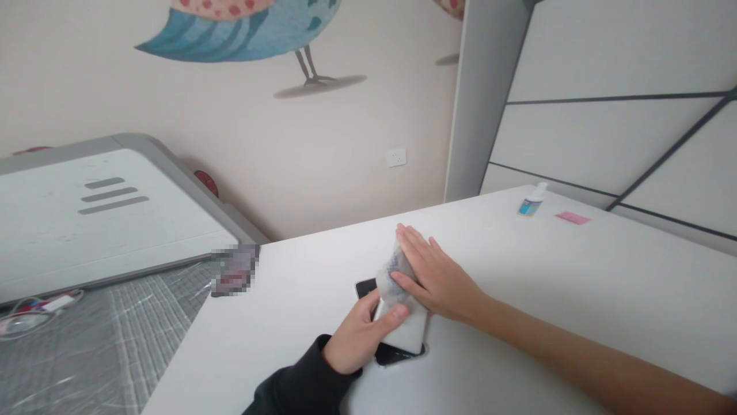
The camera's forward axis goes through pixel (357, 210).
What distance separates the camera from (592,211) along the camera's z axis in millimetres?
410

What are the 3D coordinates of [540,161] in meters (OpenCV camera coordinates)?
(0.592, -0.210, 0.590)

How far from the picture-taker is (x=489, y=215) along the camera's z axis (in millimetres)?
454

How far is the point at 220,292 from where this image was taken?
0.403m

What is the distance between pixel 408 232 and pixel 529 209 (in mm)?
319

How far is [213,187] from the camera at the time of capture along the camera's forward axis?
741mm

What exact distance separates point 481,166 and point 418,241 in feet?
2.225

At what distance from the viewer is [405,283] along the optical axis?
23.8cm

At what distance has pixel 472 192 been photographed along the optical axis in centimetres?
85.1

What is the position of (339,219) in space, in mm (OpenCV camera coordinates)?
(-107, 73, 1104)

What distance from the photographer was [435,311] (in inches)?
8.99

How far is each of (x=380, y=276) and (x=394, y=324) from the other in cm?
6.9

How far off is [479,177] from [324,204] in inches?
30.28

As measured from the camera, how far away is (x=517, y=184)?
0.691 m

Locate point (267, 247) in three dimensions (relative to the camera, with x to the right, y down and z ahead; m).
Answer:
(-0.253, 0.138, 0.516)

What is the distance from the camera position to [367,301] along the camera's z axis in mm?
235
